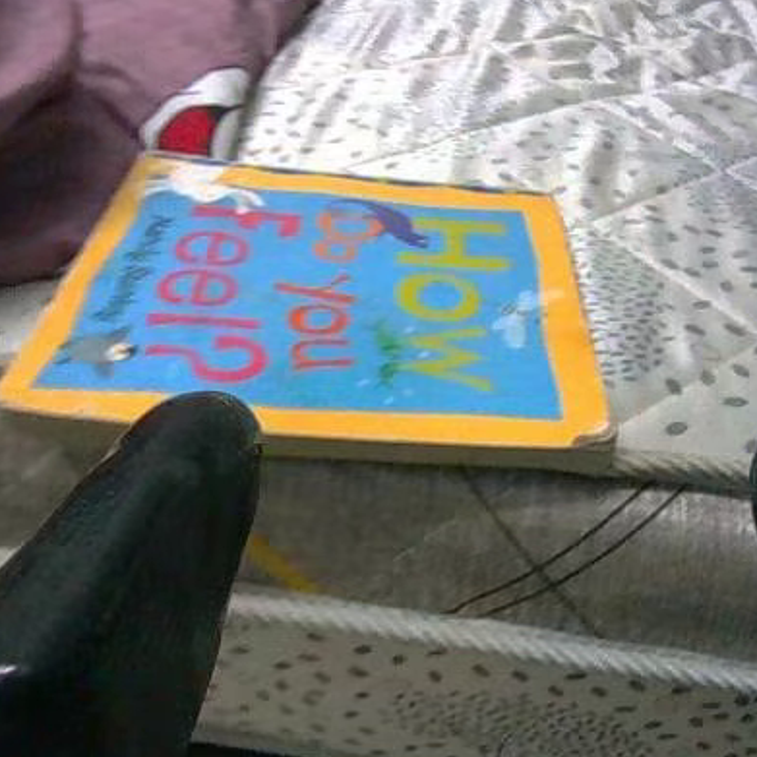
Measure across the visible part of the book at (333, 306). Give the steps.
True size ≈ 18.7 cm
Endpoints: (62, 282), (585, 330)
Size in the image = √((585 - 62)² + (330 - 282)²) = 525 px
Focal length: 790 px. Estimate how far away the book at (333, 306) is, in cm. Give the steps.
Depth = focal length × true size / size in the image = 790 × 18.7 / 525 = 28.1 cm
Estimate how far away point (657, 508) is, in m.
0.257
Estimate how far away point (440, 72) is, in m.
0.481
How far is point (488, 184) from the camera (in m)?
0.386
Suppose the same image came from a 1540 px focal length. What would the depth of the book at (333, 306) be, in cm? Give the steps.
Depth = focal length × true size / size in the image = 1540 × 18.7 / 525 = 54.9 cm
